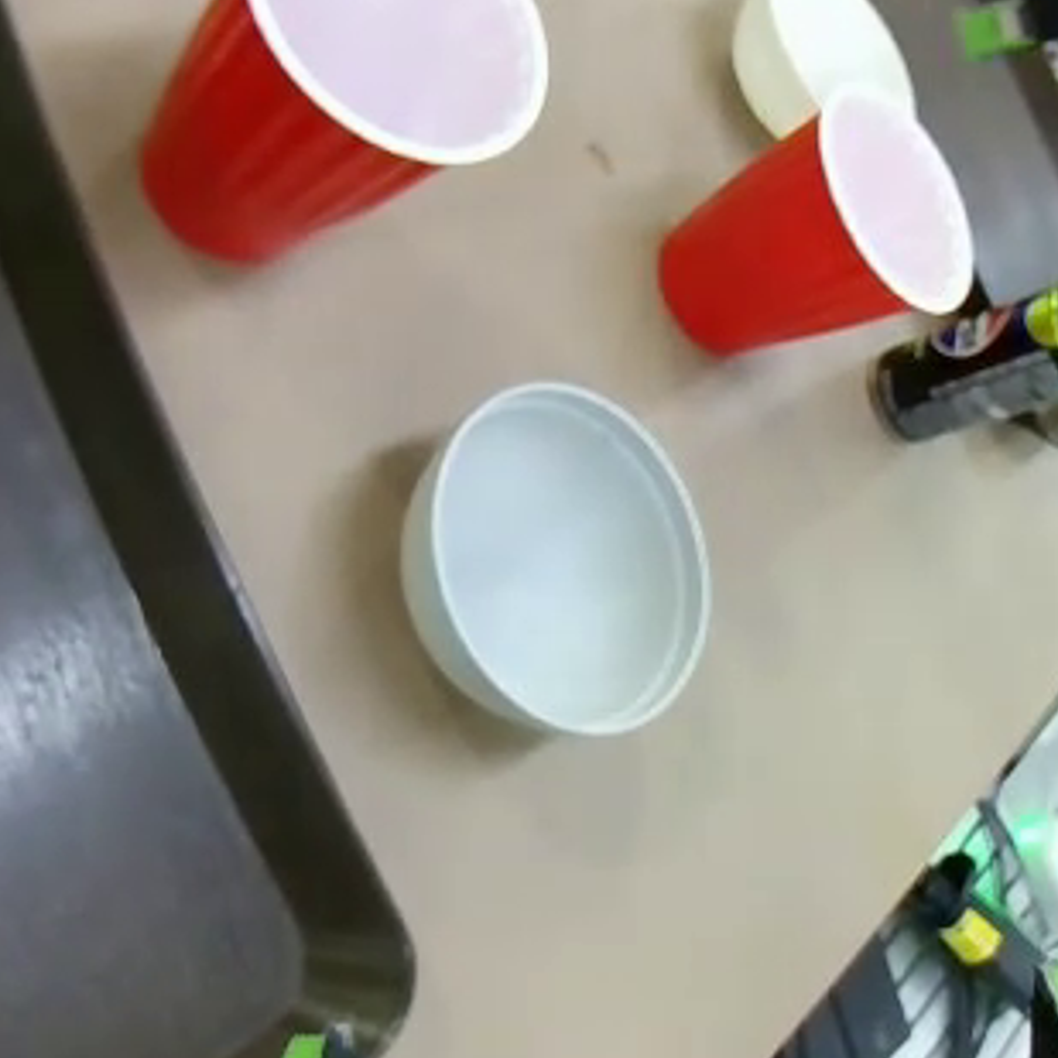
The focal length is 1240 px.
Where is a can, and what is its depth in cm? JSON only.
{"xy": [1015, 361], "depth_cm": 55.0}
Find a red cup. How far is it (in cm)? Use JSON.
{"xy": [368, 53], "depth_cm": 34.7}
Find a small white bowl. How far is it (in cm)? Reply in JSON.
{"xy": [556, 583], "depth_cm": 43.4}
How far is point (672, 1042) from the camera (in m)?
0.443
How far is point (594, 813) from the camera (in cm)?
44.7
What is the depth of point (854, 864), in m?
0.529
